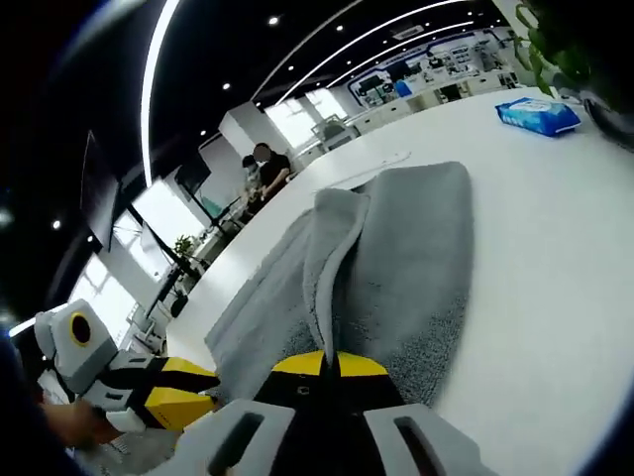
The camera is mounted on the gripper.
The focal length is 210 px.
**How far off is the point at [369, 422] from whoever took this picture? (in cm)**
I'd estimate 4.9cm.

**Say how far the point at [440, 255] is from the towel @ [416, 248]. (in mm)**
Looks like 23mm.

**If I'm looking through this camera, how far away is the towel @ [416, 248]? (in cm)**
The depth is 16.5cm.

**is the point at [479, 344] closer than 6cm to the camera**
no

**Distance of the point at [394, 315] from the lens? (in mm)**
The depth is 131mm.

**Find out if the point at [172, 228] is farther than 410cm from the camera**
no

